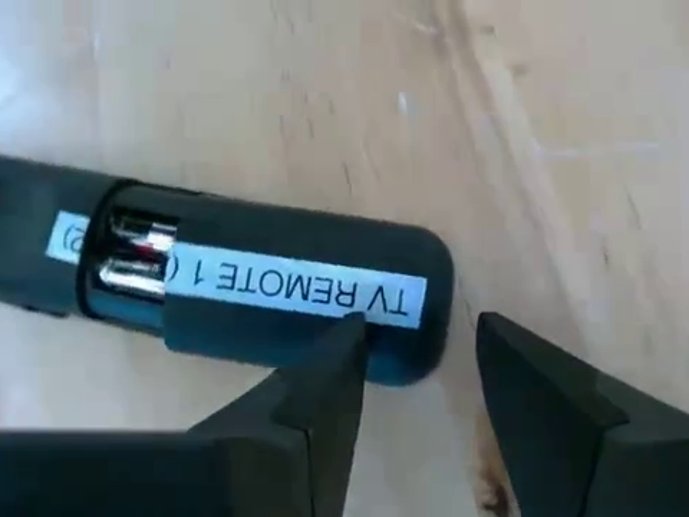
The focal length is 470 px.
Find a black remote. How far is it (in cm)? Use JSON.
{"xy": [197, 287], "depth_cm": 10.9}
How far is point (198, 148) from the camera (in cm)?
14.6
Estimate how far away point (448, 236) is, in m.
0.125
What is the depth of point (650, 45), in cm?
12.4
